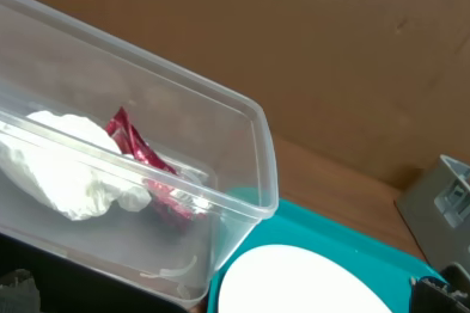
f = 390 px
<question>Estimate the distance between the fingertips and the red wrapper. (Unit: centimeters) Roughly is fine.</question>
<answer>16</answer>
